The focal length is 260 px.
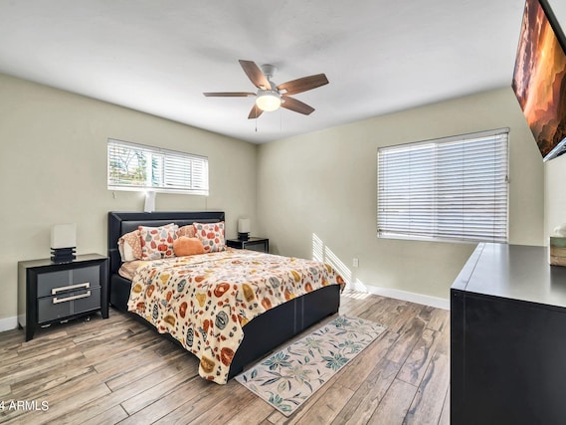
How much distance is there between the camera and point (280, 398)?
1792mm

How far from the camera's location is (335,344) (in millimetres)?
2470

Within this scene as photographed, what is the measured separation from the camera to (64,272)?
9.44 feet

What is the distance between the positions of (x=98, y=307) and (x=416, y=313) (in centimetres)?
374

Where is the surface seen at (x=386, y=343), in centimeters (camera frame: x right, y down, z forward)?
(100, 126, 246)

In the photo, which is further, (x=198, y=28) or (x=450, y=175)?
(x=450, y=175)

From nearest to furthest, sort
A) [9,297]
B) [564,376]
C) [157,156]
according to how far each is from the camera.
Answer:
[564,376] < [9,297] < [157,156]

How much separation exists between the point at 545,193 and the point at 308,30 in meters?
2.78

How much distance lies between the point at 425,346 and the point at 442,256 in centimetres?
132

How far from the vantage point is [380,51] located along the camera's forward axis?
2249 millimetres

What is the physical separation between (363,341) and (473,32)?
2.81 meters

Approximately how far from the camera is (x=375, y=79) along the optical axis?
2724mm

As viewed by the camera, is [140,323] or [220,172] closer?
[140,323]

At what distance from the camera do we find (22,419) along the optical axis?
1.67 metres

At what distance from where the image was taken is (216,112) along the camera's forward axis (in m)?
3.76

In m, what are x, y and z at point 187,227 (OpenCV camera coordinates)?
(-1.43, 0.23, 4.04)

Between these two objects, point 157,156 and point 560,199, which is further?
point 157,156

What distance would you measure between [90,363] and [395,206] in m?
3.76

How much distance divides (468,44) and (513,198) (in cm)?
173

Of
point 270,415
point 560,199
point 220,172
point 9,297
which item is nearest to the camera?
point 270,415

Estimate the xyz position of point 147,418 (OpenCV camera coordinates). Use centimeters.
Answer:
(-83, 127, 166)

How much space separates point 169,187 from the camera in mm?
4203

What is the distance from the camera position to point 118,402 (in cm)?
180
